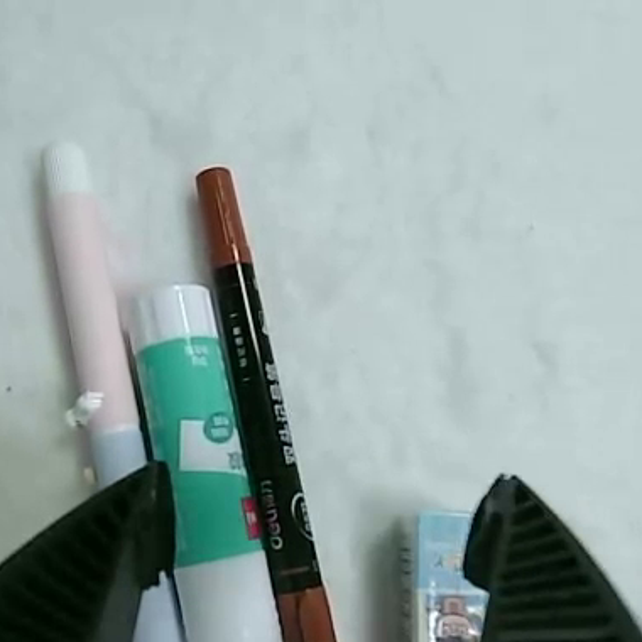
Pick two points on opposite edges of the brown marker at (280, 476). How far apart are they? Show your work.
True span ~ 1.1 cm
Endpoints: (250, 483), (298, 473)
Span in the image = sqrt((298 - 250)**2 + (483 - 473)**2) = 49 px
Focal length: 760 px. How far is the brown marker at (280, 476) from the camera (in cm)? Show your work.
Distance from the camera = focal length * true span / span in the image = 760 * 1.1 / 49 = 17.1 cm
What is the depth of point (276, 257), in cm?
19.3
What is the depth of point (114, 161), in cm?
19.7
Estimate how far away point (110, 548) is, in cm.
11.3
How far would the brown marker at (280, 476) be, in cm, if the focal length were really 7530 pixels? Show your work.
Distance from the camera = focal length * true span / span in the image = 7530 * 1.1 / 49 = 169.0 cm
